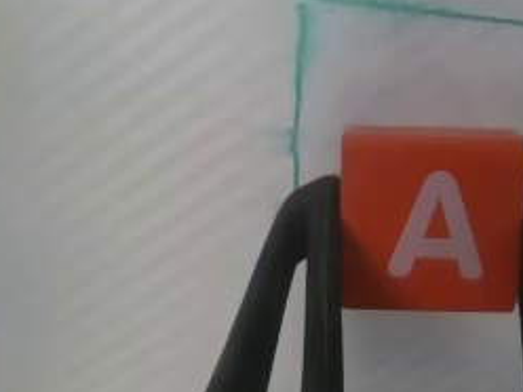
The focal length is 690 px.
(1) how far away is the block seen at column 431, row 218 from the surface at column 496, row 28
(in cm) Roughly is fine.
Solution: 4 centimeters
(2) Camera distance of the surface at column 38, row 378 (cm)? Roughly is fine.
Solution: 15 centimeters
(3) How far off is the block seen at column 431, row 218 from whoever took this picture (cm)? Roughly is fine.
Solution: 11 centimeters
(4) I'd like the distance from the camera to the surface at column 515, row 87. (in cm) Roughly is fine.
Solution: 12 centimeters
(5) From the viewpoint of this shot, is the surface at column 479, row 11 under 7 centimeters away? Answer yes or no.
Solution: No
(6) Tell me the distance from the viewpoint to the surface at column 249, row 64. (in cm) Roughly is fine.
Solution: 13 centimeters
